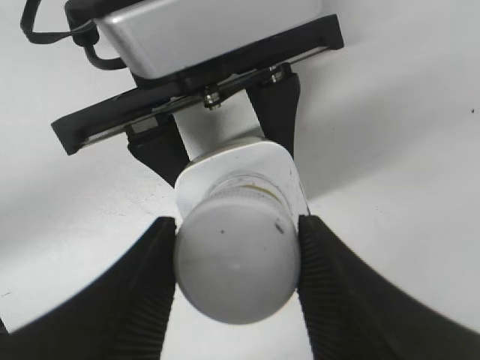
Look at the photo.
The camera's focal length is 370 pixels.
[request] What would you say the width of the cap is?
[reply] 0.036 m
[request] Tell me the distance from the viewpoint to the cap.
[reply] 0.106 m
